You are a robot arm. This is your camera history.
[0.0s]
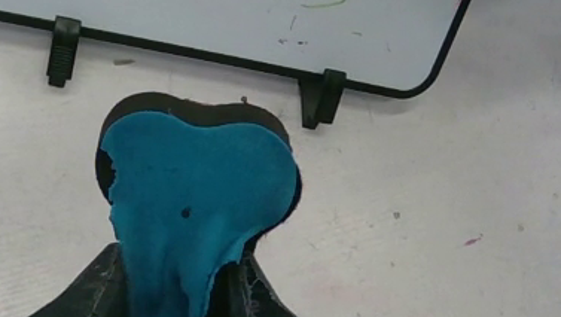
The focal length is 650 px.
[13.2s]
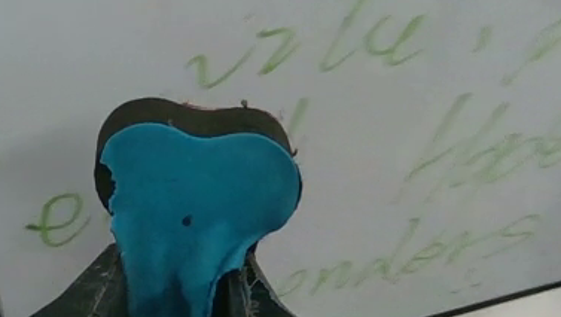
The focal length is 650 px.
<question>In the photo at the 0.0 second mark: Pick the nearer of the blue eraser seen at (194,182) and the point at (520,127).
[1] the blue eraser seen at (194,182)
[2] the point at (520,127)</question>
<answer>1</answer>
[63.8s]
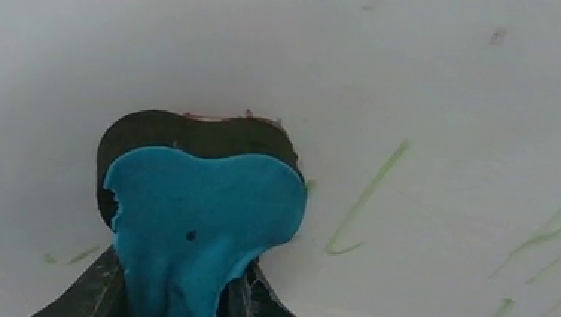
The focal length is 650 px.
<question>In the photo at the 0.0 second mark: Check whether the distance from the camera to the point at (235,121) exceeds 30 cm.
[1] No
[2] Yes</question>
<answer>1</answer>
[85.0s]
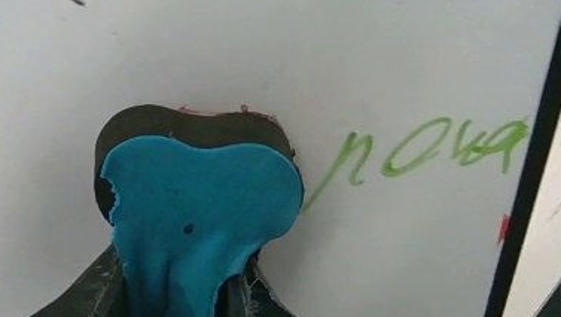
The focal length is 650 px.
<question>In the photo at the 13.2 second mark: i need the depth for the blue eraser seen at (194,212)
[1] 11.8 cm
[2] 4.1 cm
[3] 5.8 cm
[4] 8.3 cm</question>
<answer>1</answer>
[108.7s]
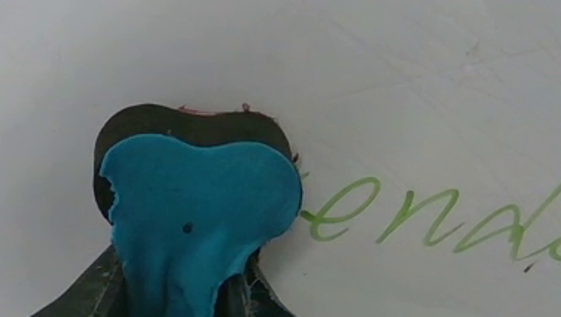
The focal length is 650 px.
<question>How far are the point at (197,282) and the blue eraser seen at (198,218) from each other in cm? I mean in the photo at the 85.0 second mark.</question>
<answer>1.3 cm</answer>
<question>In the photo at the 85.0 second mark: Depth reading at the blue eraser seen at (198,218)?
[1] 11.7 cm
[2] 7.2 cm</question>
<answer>1</answer>
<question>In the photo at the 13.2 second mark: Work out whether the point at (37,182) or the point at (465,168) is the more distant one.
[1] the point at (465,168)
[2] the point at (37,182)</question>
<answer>1</answer>
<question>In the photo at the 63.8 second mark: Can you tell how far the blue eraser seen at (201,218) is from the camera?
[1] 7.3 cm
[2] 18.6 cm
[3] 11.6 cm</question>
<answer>3</answer>
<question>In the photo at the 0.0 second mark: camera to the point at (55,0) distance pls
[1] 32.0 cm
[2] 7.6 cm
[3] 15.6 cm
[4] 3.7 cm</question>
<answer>1</answer>
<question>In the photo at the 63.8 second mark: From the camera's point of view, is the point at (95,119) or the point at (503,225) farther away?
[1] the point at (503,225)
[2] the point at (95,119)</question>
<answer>1</answer>
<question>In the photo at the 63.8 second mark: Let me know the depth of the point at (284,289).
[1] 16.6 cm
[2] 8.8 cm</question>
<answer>1</answer>
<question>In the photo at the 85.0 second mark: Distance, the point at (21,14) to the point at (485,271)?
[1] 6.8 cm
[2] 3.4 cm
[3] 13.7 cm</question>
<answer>3</answer>
